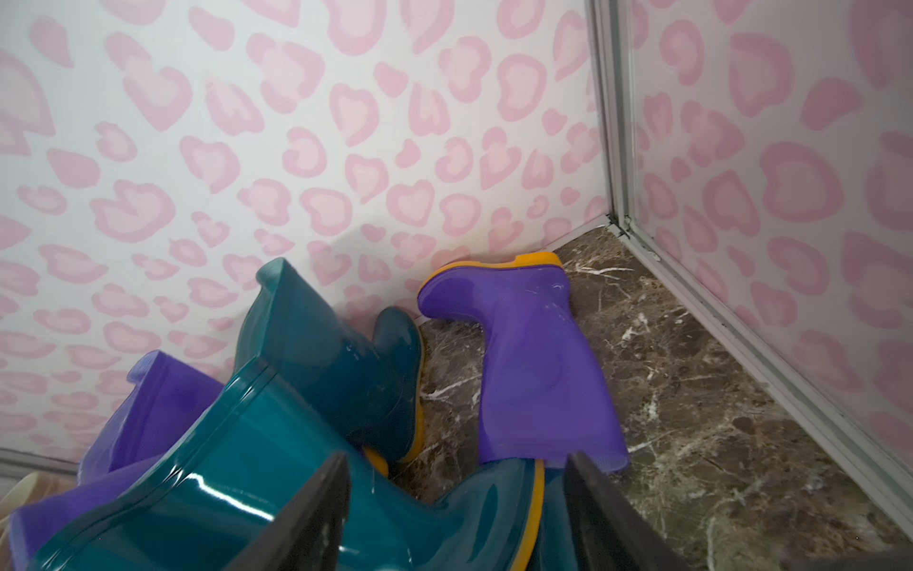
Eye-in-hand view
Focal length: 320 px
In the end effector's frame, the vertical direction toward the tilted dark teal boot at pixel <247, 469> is down.
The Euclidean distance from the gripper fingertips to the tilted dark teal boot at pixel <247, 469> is 21.7cm.
